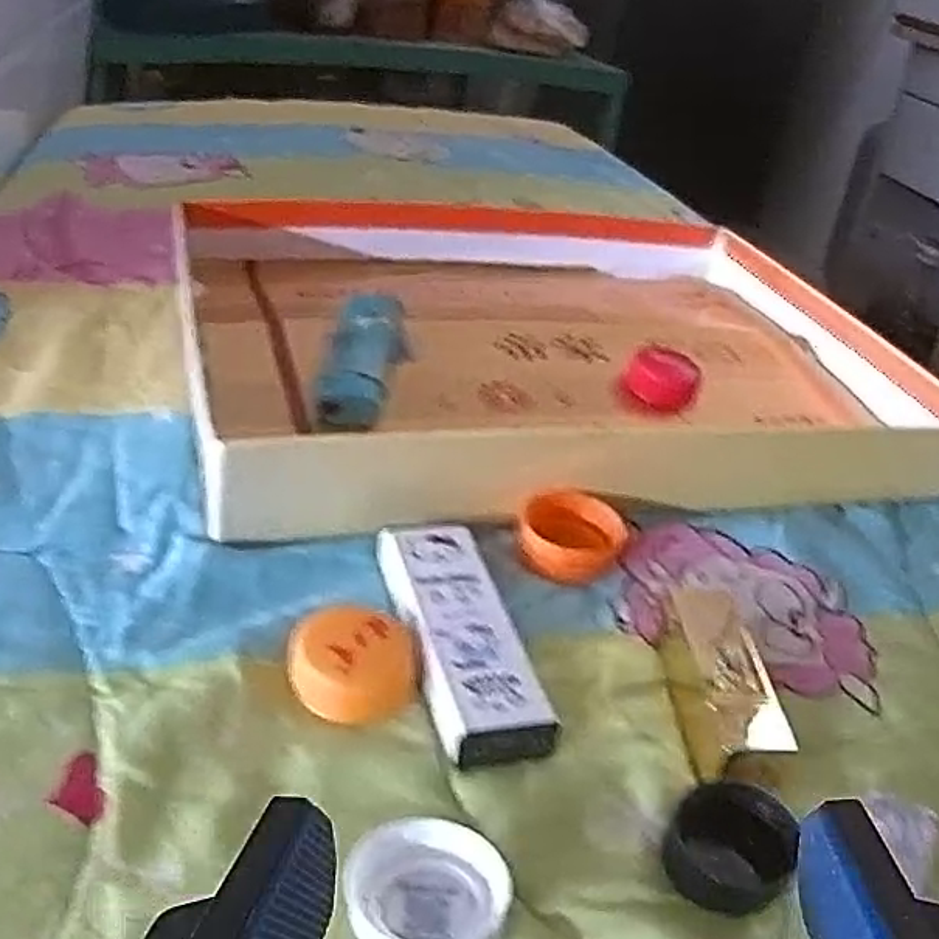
To bring the gold lighter toward the white cap located at [432, 887], should the gripper drag it rightward in the image?
(A) no
(B) yes
A

To reach the red bottle cap located at [655, 382] from the image centre, should the gripper move away from or towards the image's right edge?
(A) away from
(B) towards
B

If a scanner read the photo column by column starting from the right, which would it reach first: the red bottle cap located at [655, 382] or the white cap located at [432, 887]?
(A) the red bottle cap
(B) the white cap
A

If an ultrasonic sensor beside the lens pinged both, which echo would return first: the red bottle cap located at [655, 382] or the gold lighter?
(A) the gold lighter
(B) the red bottle cap
A

Scanning upward from the bottom edge of the image, which of the gold lighter or the red bottle cap located at [655, 382] do you hit first?
(A) the gold lighter
(B) the red bottle cap
A

Turn the image upside down: which of the white cap located at [432, 887] or the gold lighter would now appear higher?
(A) the white cap
(B) the gold lighter
A

